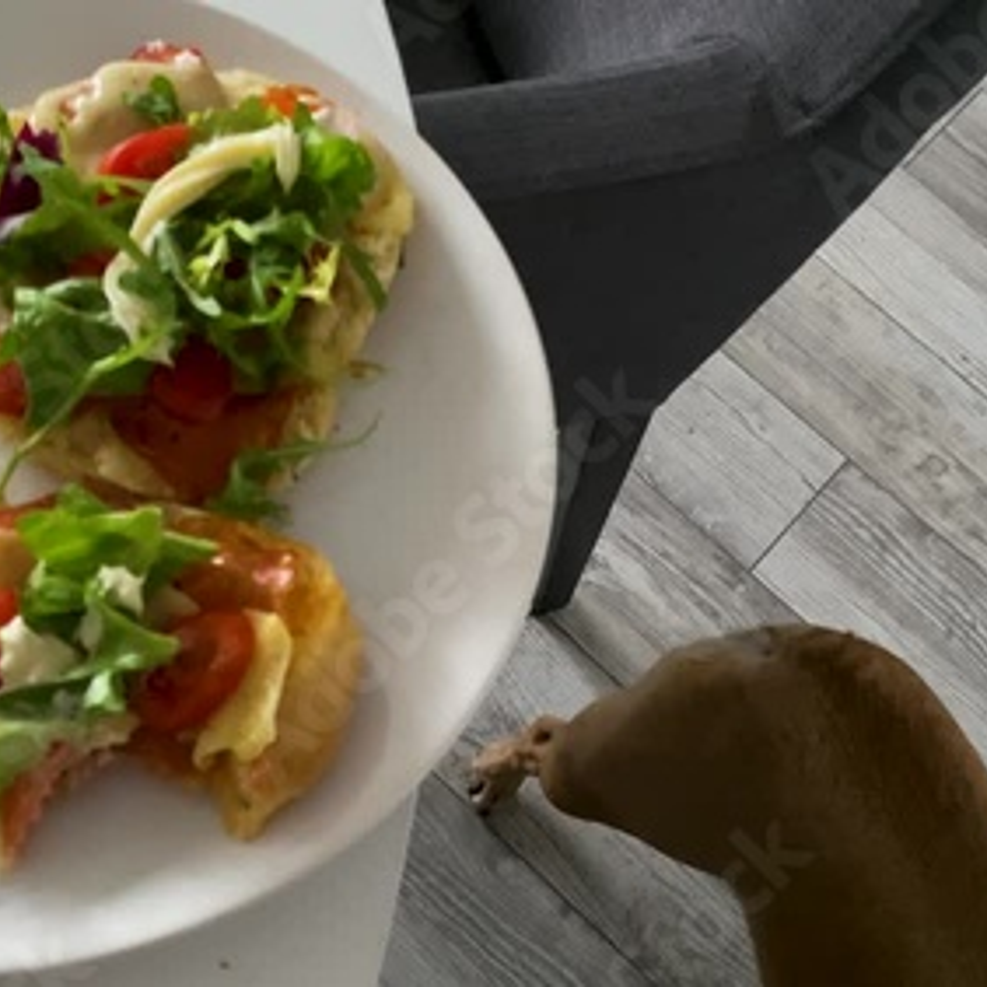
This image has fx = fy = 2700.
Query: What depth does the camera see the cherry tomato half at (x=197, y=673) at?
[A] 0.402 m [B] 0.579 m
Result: B
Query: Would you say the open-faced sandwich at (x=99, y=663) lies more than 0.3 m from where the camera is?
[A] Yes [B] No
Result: A
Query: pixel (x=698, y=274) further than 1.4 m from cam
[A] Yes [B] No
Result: B
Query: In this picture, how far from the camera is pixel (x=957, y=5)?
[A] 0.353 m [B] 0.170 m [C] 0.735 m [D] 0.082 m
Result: C
